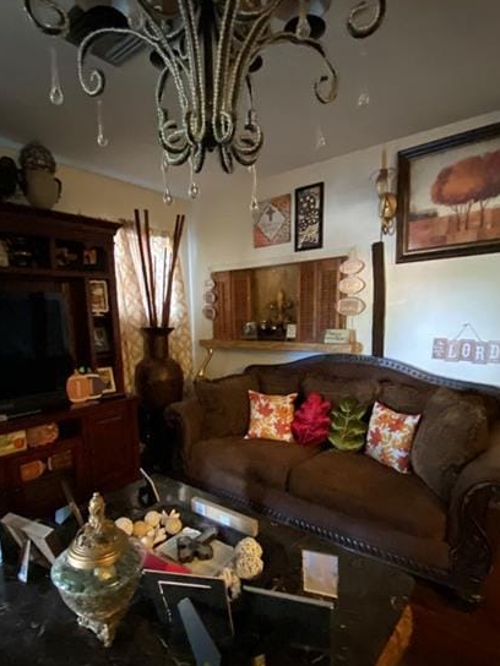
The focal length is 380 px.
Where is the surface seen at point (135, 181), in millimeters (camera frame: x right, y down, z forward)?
(-905, -1149, 3124)

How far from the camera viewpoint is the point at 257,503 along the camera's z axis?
2.03 meters

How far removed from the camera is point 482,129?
2.27 m

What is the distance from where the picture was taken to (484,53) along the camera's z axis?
1765mm

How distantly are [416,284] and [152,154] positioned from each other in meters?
1.87

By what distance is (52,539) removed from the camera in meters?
1.11

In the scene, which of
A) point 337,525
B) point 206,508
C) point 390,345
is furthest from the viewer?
point 390,345

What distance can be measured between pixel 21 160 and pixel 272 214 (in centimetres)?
169

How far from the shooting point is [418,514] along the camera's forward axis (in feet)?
5.14

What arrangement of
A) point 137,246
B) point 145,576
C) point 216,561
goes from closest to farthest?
point 145,576 < point 216,561 < point 137,246

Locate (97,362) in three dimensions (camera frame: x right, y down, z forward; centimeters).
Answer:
(-109, 23, 267)

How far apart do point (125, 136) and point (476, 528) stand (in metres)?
2.63

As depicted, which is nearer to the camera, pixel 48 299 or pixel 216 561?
pixel 216 561

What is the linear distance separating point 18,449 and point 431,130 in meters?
2.98

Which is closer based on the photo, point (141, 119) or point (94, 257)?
point (141, 119)

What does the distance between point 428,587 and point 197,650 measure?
131cm

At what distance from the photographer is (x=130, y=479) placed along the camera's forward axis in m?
2.58

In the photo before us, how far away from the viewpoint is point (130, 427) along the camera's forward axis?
102 inches

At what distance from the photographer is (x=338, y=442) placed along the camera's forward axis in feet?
7.23

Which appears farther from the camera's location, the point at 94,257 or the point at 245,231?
the point at 245,231

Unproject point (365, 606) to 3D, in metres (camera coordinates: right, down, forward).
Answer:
(0.31, 0.74, 0.97)

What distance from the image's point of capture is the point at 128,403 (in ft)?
8.48

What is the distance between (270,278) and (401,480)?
183 cm
